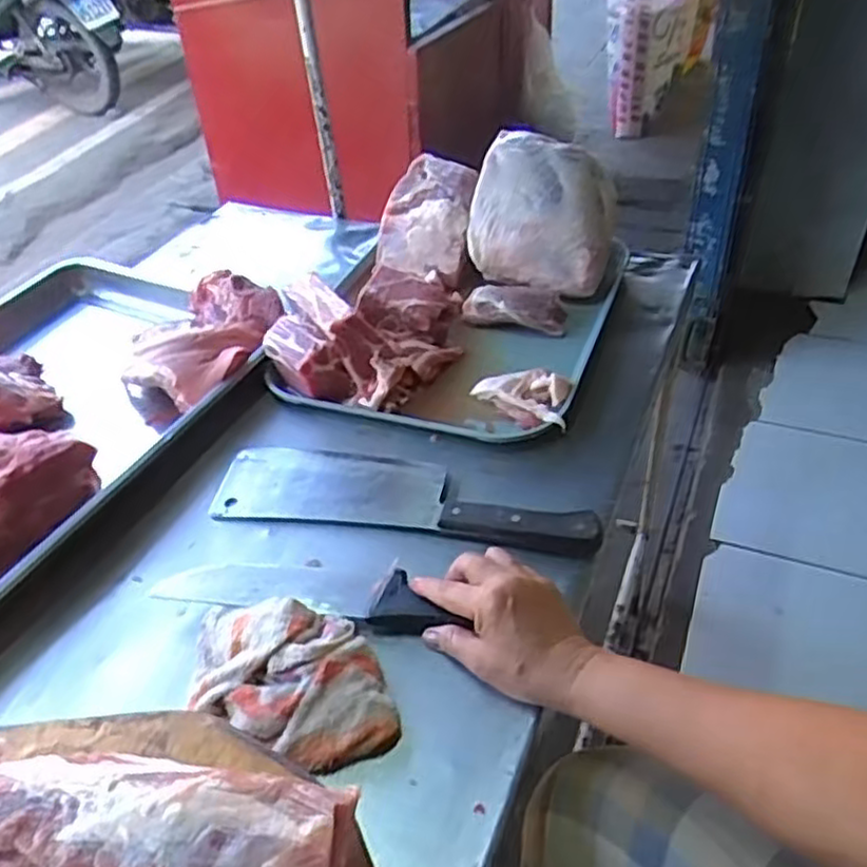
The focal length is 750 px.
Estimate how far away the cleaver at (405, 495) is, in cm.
69.7
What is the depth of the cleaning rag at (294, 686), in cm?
55.1
